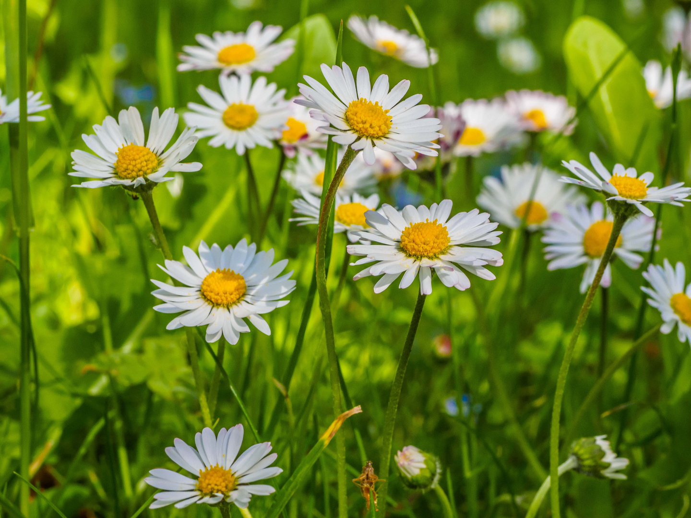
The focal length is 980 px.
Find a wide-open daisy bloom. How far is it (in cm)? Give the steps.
Location: (426, 246)
Edge pixels: (348, 248), (498, 241)
Apparent size = √((498 − 348)² + (248 − 241)²) = 150 px
Actual size ≈ 2.4 cm
Depth = focal length × actual size / apparent size = 980 × 2.4 / 150 = 15.7 cm
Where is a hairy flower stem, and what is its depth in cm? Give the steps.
Location: (190, 331)
Edge pixels: (148, 191), (210, 425)
Apparent size = √((210 − 148)² + (425 − 191)²) = 242 px
Actual size ≈ 3.9 cm
Depth = focal length × actual size / apparent size = 980 × 3.9 / 242 = 15.8 cm
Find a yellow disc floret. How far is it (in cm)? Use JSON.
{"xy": [425, 240], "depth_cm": 15.3}
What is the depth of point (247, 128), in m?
0.20
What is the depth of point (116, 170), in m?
0.16
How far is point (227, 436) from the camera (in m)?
0.15
